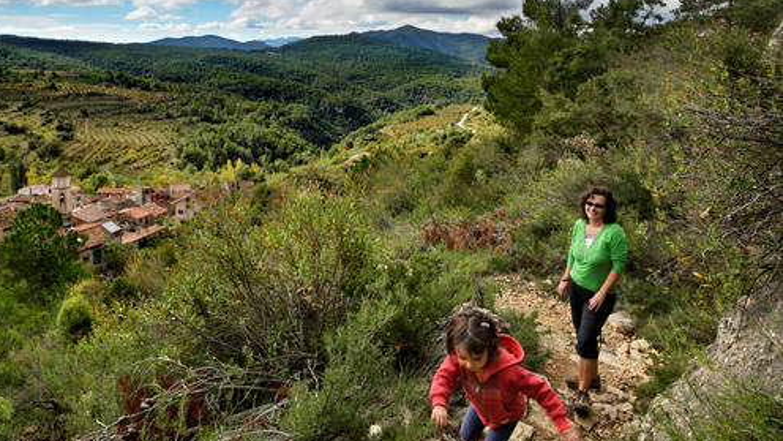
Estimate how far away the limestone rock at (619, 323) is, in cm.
444.5
